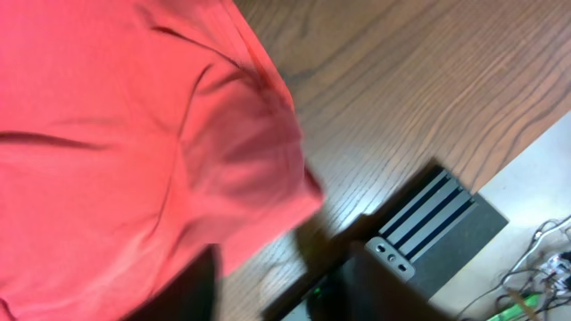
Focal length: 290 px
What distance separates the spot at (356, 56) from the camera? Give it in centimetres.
Approximately 31.0 cm
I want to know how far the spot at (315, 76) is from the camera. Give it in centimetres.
Approximately 31.6 cm
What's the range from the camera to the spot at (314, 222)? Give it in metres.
Approximately 0.350 m
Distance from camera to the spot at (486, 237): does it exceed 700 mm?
No
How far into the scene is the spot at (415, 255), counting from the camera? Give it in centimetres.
Approximately 32.3 cm
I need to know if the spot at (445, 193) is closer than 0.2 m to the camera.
No
